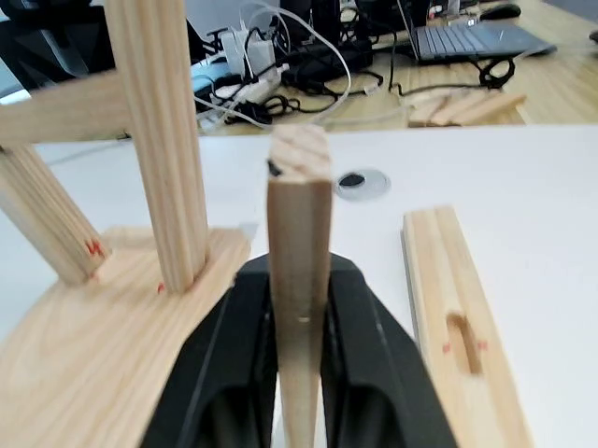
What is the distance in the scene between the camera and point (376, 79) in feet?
1.898

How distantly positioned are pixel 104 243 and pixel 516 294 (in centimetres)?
30.4

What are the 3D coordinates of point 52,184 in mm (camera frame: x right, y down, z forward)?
(-173, -40, 200)

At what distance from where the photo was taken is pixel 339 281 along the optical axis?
0.072 meters

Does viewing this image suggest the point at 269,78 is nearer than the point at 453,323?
No

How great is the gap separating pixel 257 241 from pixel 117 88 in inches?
5.93

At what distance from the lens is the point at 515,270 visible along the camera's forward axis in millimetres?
191

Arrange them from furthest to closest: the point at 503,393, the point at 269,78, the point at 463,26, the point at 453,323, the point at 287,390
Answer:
the point at 463,26 > the point at 269,78 > the point at 453,323 > the point at 503,393 > the point at 287,390

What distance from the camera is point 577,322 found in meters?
0.159

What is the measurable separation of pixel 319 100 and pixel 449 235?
0.434 meters

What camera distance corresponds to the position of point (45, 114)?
0.150 meters

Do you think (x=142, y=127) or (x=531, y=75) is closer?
(x=142, y=127)

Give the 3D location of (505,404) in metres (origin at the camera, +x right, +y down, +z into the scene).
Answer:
(0.088, 0.070, 0.121)

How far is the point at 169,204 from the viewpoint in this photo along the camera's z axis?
0.156m

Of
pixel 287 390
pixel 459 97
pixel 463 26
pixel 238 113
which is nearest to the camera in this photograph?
pixel 287 390

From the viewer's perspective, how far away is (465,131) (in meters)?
0.344

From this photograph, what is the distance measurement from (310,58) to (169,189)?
2.016 feet

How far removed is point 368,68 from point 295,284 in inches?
28.42

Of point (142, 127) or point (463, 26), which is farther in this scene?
point (463, 26)

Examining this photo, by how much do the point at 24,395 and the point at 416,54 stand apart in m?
0.760

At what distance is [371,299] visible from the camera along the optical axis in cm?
6.7

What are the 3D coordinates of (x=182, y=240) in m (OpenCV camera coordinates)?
(-0.071, 0.000, 0.172)

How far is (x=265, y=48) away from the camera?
1.877ft
